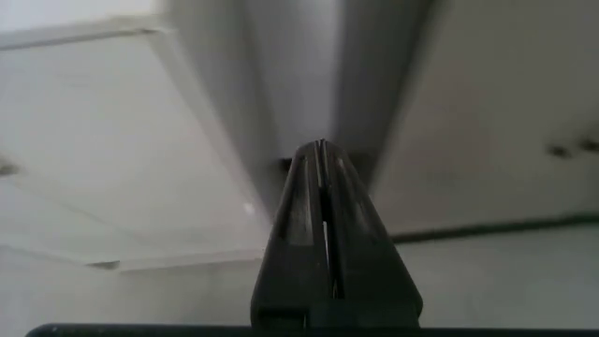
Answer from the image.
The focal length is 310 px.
**Question:** Measure the straight-line distance from the point at column 230, row 263 to the point at column 88, row 286. In cm, please.
**Answer:** around 42.0 cm

**Question:** Measure the straight-line distance from the point at column 477, row 320 to the point at column 522, row 316. In cm, please.
**Answer:** around 12.6 cm

**Question:** Measure the straight-line distance from the point at column 168, row 317 to the point at column 425, row 237. In cm, please.
**Answer:** around 76.6 cm

**Question:** Looking at this photo, what's the depth of the point at column 425, row 237, in cm?
**Answer:** around 91.0 cm

**Question:** Please tell me the depth of the point at column 88, row 286 as seen from the camera. In cm, please.
**Answer:** around 89.5 cm

**Question:** i need the depth for the point at column 172, row 269
In cm, please.
**Answer:** around 91.3 cm

**Question:** The point at column 522, row 316 is how far from the camera, in cm?
**Answer:** around 84.0 cm

**Question:** What's the range from the camera to the point at column 477, row 320, in cm?
**Answer:** around 83.4 cm

